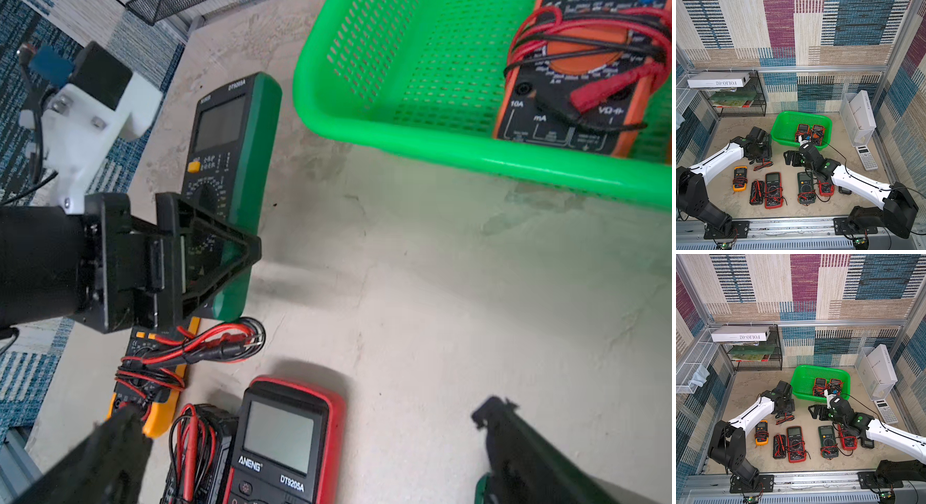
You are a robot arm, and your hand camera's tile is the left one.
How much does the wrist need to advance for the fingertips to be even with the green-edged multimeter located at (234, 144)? 17.6 cm
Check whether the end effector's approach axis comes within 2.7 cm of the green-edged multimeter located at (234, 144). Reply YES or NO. NO
